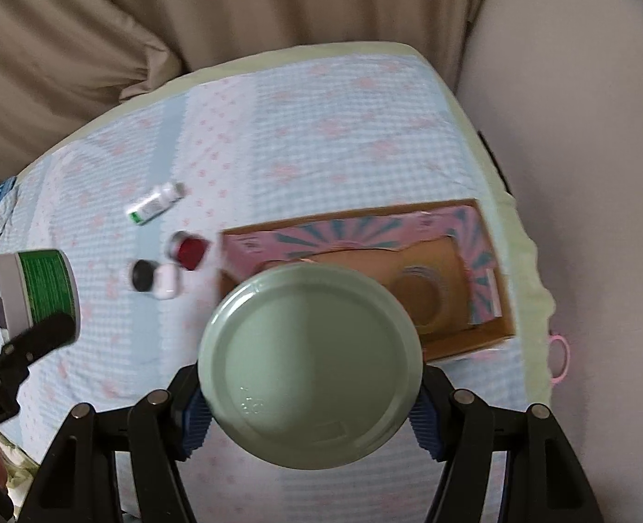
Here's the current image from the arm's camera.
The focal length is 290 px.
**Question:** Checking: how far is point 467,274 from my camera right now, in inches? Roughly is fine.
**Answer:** 14

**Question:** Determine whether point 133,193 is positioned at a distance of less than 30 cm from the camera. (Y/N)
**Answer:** N.

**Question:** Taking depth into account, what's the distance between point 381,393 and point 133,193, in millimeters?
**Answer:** 609

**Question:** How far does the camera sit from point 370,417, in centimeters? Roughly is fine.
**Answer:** 8

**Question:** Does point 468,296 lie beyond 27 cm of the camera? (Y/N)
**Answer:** Y.

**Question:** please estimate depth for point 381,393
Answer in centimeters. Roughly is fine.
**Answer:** 9

